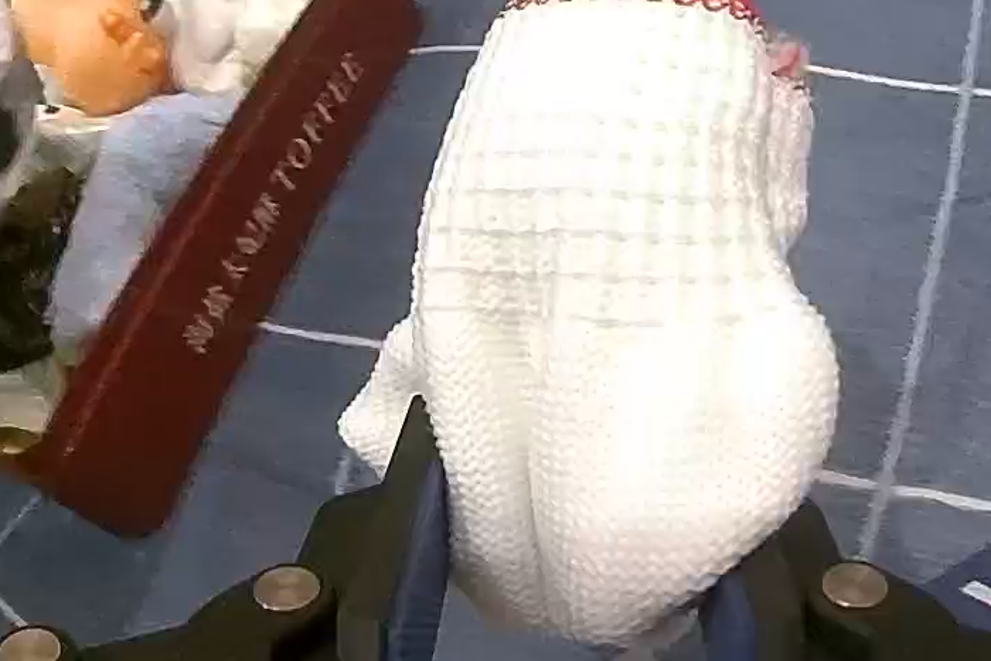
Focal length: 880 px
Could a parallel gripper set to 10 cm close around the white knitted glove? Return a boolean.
true

